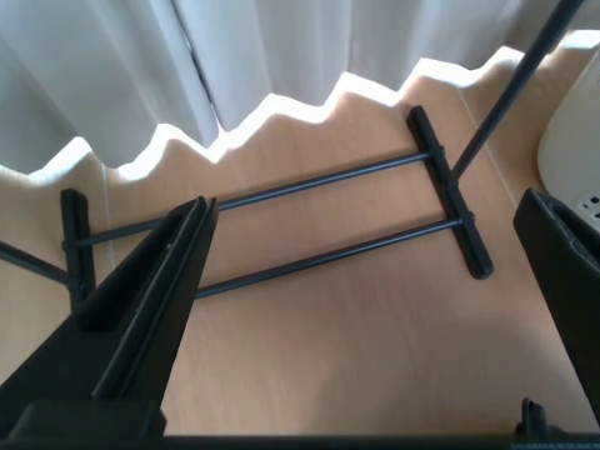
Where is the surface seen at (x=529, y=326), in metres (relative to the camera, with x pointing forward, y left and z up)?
(0.744, -0.436, -0.194)

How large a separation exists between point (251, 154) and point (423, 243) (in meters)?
0.414

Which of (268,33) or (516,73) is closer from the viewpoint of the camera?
(516,73)

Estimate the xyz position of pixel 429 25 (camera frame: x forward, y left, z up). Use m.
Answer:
(0.793, -0.257, 0.397)

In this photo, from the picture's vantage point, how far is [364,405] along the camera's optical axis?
70.8 centimetres

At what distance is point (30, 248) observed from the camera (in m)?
0.846

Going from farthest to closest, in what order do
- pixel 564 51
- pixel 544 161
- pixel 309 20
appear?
pixel 564 51 > pixel 544 161 > pixel 309 20

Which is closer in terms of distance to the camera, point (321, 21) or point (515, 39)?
point (321, 21)

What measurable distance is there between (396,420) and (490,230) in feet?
1.371

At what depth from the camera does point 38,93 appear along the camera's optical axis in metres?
0.700

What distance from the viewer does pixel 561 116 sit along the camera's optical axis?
746mm

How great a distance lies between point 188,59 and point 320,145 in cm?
34.2

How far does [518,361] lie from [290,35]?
0.722 m

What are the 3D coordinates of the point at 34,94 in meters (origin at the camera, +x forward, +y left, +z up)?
(0.726, 0.446, 0.220)

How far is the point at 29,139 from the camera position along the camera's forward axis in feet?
2.659

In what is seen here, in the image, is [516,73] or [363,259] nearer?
[516,73]

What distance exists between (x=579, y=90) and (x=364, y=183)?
1.407 feet

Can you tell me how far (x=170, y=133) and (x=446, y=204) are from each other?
1.998 feet

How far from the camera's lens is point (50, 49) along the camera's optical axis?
0.620 m

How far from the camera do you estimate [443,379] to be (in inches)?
28.24

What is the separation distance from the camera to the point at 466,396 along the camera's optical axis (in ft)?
2.310

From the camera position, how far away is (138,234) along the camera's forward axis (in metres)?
0.852

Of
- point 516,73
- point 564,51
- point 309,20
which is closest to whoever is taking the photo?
point 516,73
